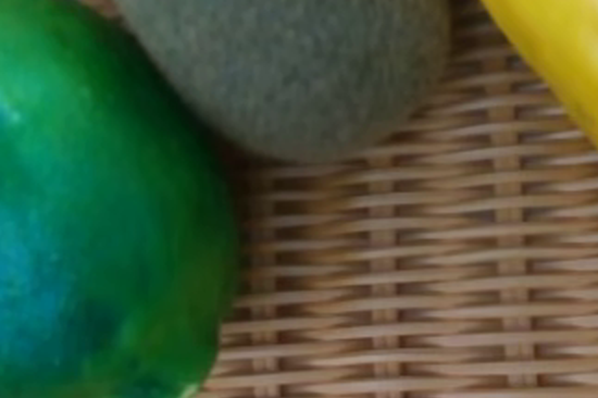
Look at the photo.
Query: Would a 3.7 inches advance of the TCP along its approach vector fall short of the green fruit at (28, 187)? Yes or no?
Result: no
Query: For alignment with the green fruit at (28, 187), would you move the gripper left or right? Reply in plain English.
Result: It's left for the green fruit at (28, 187).
